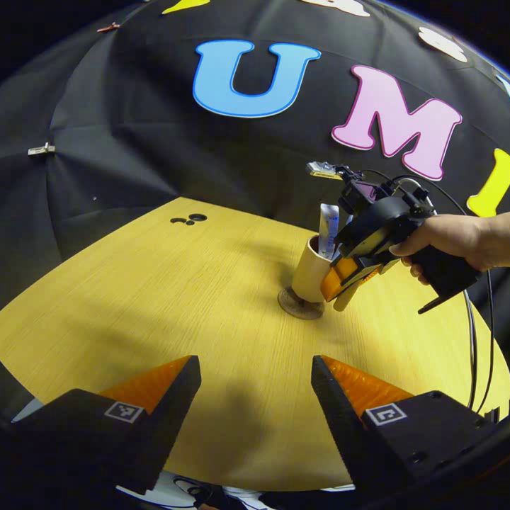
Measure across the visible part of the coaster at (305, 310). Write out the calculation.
Physical span ≈ 9.0 cm
Opposite edges: (278, 295), (321, 315)
Span in pixels = sqrt((321 - 278)^2 + (315 - 295)^2) = 47 px
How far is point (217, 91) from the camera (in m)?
0.425
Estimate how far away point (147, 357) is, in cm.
25.1
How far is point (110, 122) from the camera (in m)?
0.469
